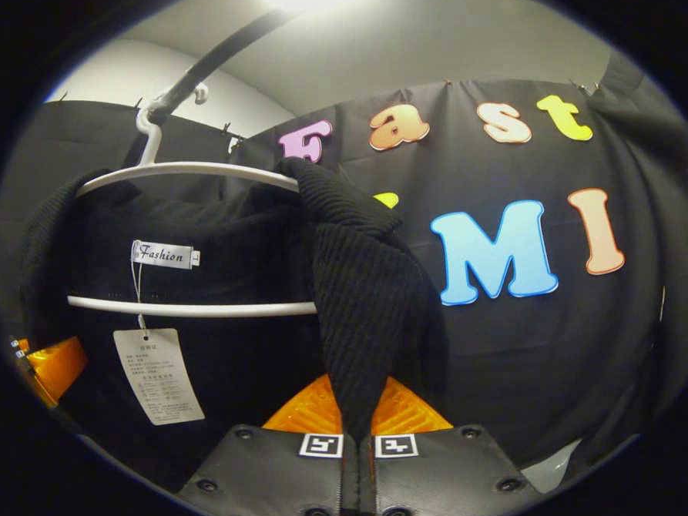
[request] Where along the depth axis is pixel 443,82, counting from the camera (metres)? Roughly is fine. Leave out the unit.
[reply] 0.74
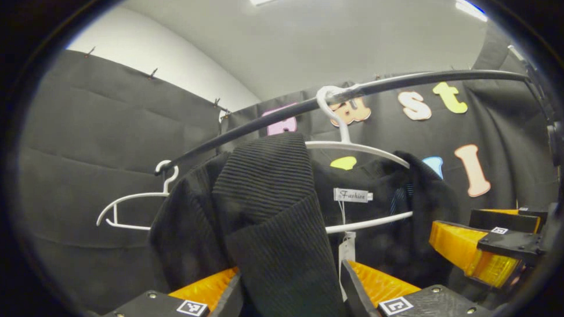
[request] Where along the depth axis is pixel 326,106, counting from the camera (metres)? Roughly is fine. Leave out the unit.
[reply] 0.23
